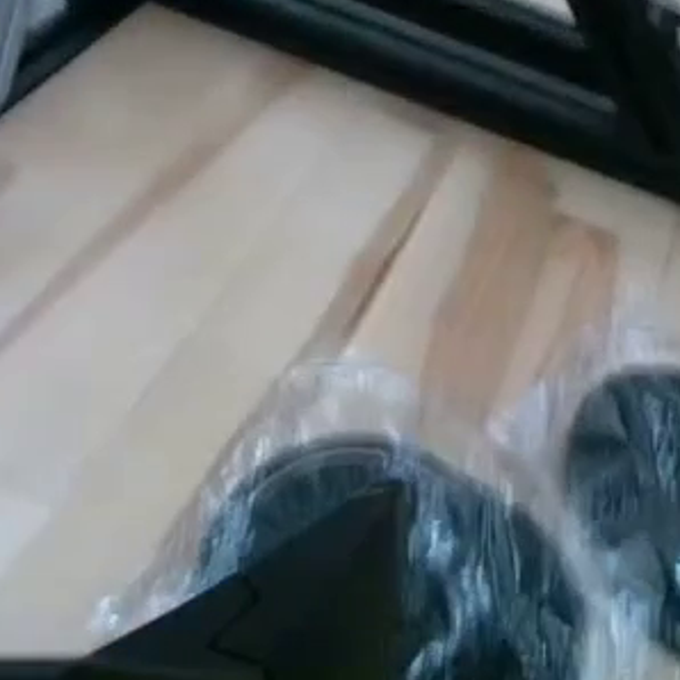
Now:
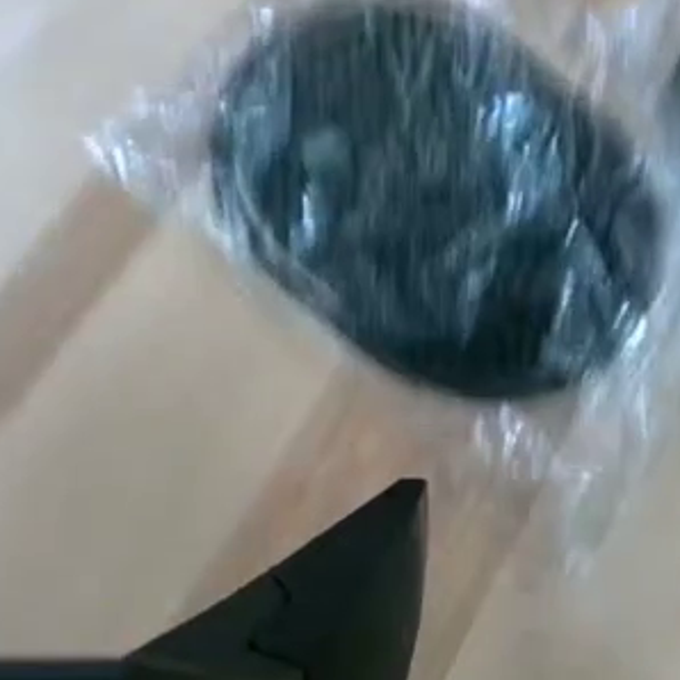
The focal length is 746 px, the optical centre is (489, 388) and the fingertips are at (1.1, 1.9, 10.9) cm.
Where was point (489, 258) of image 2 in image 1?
[446, 675]
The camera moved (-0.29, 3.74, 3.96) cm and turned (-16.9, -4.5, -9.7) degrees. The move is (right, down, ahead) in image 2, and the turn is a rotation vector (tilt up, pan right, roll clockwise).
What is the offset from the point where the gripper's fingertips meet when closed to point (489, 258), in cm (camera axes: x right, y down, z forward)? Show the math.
Same point in image 1: (446, 675)
Lens distortion: small
Without the rotation = (446, 675) rotated by (16.9, 4.5, 9.7) degrees = (479, 437)
Shift in y = 437 - 258 = 179 px
Pixels from centre = 437 - 388 = 49 px
Depth = (focal length * move down - pixels from centre * move ahead) / shift = (746 * 3.74 - 49 * 3.96) / 179 = (2790.04 - 194.04) / 179 = 2596 / 179 = 14.5 cm
Right of the camera = (x - centre x) * depth / focal length = (489 - 489) * 14.5 / 746 = 0.0 cm
Down from the camera = (y - centre y) * depth / focal length = (258 - 388) * 14.5 / 746 = -2.5 cm
From the fingertips = (right, down, depth) - fingertips = (0.0, -2.5, 14.5) - (1.1, 1.9, 10.9) = (-1.1, -4.4, 3.6) cm
Is that point where the fingertips would close? no
